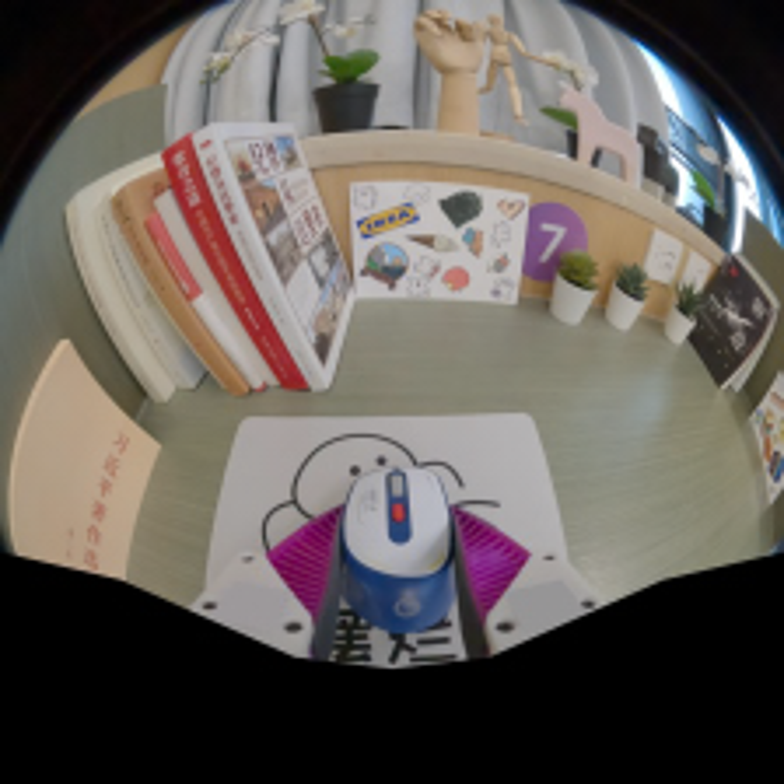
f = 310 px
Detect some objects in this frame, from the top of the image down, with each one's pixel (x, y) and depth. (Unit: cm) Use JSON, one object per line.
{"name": "red book", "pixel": [194, 197], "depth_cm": 13.6}
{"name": "purple round sign", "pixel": [554, 229], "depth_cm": 30.7}
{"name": "white sticker sheet", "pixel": [411, 239], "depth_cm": 32.7}
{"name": "small potted succulent", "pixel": [575, 285], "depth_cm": 32.3}
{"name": "small potted succulent", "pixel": [628, 292], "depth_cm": 31.7}
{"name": "white mouse pad", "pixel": [285, 470], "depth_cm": 22.1}

